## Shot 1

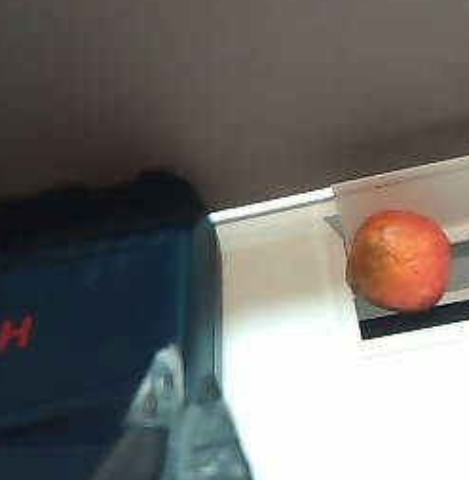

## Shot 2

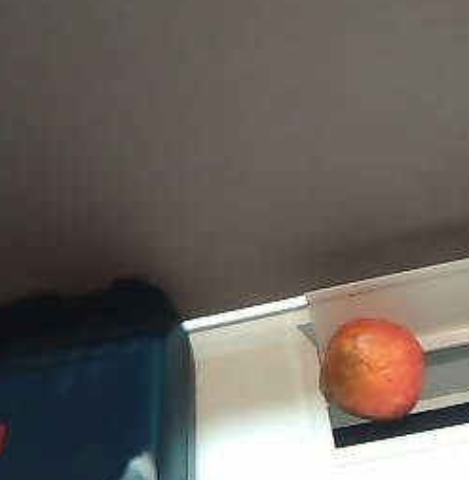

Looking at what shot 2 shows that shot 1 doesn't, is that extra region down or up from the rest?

up

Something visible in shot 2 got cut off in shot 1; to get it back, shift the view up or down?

up

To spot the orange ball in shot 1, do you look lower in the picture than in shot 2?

no

